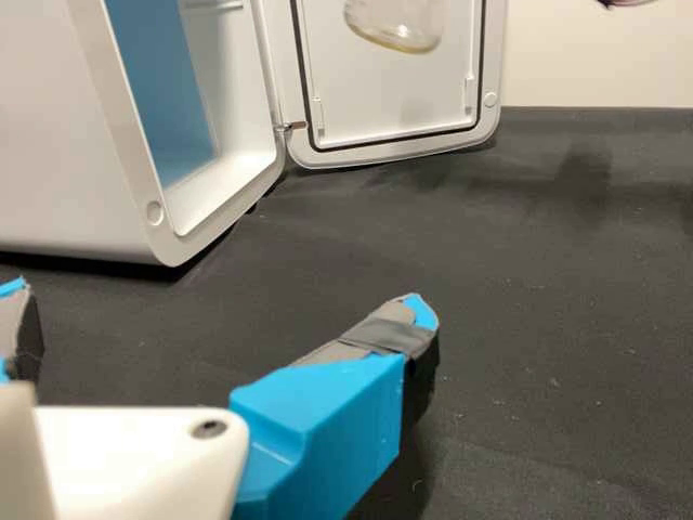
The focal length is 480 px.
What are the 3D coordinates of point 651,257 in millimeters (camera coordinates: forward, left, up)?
(352, -221, 3)

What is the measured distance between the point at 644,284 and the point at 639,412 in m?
0.120

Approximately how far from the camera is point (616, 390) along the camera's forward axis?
249mm

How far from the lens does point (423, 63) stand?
540 mm

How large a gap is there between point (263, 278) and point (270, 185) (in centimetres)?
18.8

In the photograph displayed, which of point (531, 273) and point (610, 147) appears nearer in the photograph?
point (531, 273)

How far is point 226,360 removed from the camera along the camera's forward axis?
29.4 centimetres

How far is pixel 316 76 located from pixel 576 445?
0.433m

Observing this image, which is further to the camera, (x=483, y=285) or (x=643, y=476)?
(x=483, y=285)

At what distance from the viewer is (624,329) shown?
0.943 ft

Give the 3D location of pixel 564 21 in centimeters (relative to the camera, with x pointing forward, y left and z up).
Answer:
(66.1, -29.7, 32.3)

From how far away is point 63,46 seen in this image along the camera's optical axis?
0.293m

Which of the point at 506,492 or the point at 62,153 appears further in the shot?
the point at 62,153

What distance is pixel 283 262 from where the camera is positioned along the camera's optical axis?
39.2 cm

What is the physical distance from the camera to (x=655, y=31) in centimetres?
62.2

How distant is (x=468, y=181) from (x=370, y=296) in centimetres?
23.0

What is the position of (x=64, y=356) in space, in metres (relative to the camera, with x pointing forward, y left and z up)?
(0.311, 0.177, -0.061)

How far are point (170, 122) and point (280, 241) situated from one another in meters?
0.205

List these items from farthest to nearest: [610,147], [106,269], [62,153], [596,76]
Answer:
[596,76] → [610,147] → [106,269] → [62,153]

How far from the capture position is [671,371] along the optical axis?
25.6 cm

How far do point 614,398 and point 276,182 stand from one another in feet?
1.344

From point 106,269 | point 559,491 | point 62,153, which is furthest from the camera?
point 106,269

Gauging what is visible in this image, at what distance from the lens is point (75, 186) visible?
1.126ft
